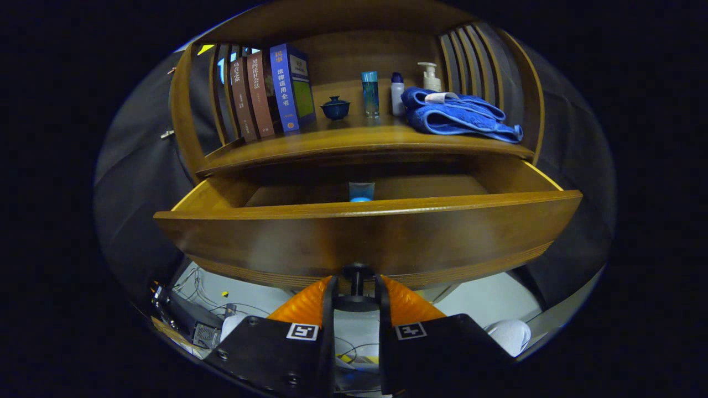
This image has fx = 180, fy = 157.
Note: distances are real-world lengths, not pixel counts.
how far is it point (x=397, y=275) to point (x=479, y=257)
About 8.1 centimetres.
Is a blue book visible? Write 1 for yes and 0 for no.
1
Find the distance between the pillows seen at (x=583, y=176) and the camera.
Not in view.
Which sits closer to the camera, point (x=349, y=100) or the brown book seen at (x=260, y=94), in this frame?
The brown book seen at (x=260, y=94).
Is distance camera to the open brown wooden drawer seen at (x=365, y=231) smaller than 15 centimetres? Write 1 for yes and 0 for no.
1
